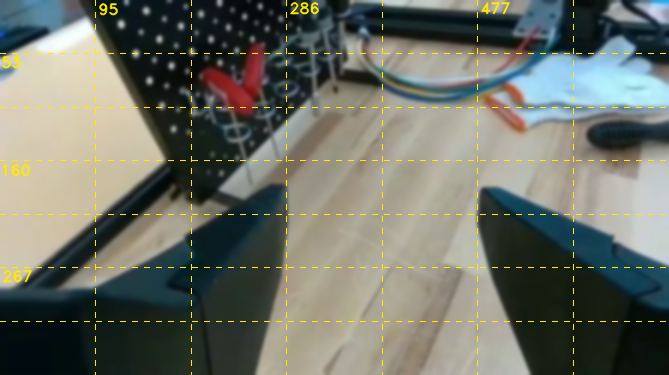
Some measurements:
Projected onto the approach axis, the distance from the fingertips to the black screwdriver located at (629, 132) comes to 12 inches.
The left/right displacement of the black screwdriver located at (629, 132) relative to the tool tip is 11 inches right.
